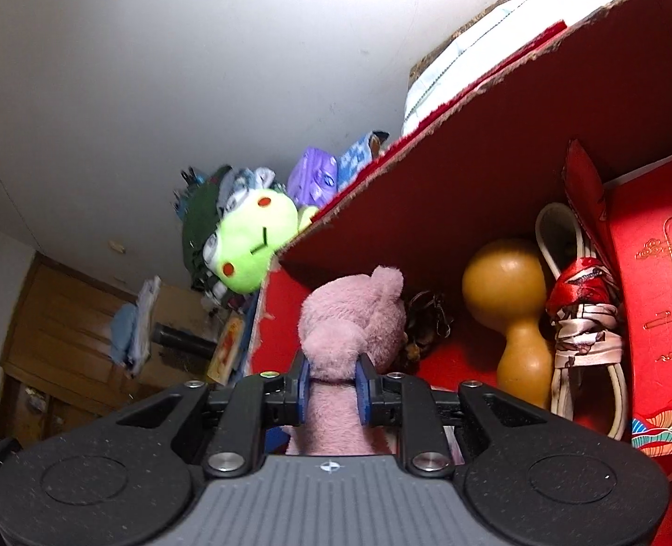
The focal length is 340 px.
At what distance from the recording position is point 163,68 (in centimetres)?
58.2

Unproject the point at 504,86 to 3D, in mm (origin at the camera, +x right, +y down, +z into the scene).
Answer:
(75, -83, 126)

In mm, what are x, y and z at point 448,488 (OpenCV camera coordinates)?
(19, 35, 47)

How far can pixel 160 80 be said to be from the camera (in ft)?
2.012

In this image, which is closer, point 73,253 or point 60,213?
point 60,213

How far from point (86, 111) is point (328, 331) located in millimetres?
992

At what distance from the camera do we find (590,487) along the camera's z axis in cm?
3.9

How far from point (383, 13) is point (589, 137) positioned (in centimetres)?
47.2

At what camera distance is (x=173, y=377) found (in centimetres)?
107.6

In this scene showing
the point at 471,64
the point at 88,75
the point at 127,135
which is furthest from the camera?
the point at 127,135

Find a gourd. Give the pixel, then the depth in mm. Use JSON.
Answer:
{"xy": [515, 308], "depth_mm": 183}

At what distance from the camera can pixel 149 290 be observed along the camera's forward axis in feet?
3.847

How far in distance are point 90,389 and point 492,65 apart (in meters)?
2.761

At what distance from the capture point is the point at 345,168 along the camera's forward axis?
2.041 feet

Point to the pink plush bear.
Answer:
[349,327]

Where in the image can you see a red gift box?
(669, 308)

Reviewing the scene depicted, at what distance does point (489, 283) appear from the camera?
0.190 metres

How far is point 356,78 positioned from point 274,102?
0.185 meters

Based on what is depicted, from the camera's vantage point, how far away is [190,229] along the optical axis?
70.8 cm
